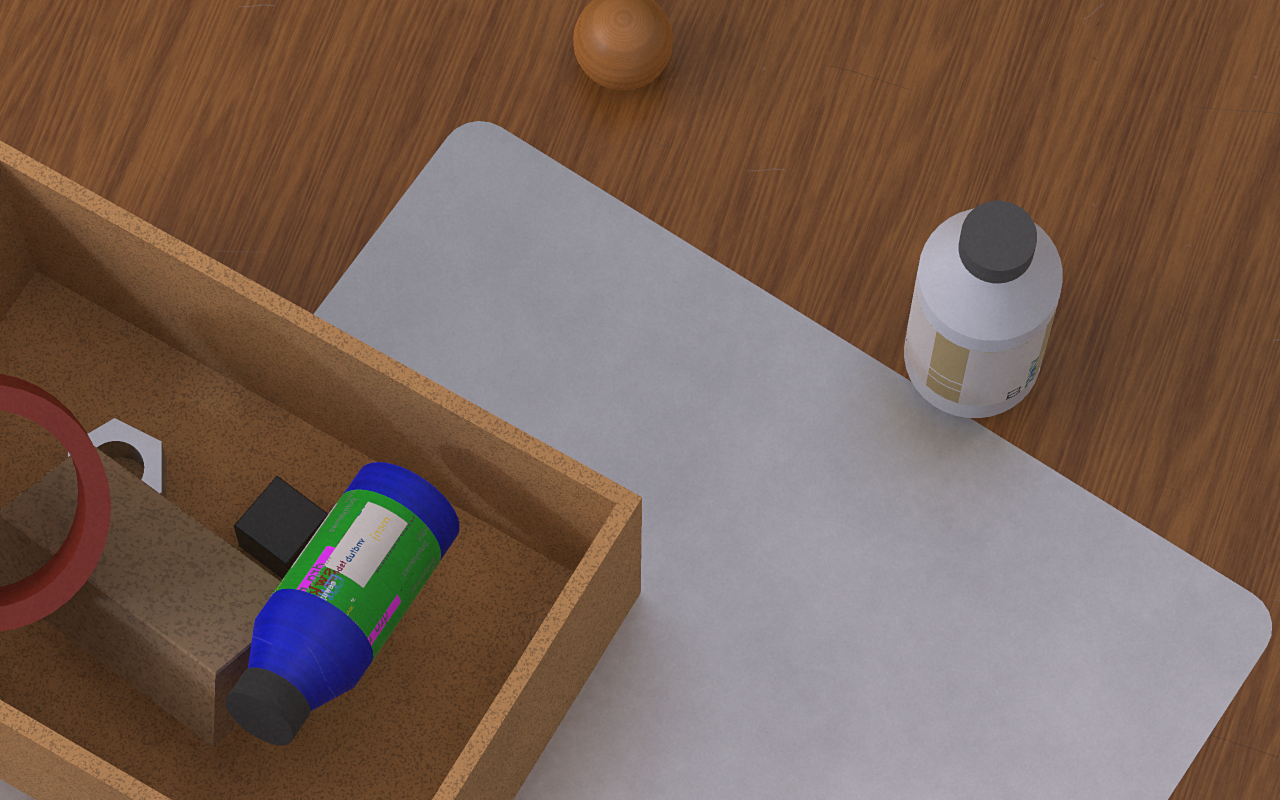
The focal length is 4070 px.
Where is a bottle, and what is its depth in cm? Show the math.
Location: (982, 310)
Opposite edges: (913, 295), (1052, 322)
Size in pixels = sqrt((1052 - 913)^2 + (322 - 295)^2) = 142 px
Actual size ≈ 5.6 cm
Depth = focal length * actual size / size in pixels = 4070 * 5.6 / 142 = 160.5 cm
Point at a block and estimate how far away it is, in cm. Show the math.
Location: (278, 526)
Opposite edges: (254, 557), (301, 494)
Size in pixels = sqrt((301 - 254)^2 + (557 - 494)^2) = 79 px
Actual size ≈ 3.3 cm
Depth = focal length * actual size / size in pixels = 4070 * 3.3 / 79 = 170.0 cm
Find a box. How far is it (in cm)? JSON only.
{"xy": [147, 593], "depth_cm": 159.1}
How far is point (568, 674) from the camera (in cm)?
161.5
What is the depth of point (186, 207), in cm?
173.8
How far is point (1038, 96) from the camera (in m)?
1.76
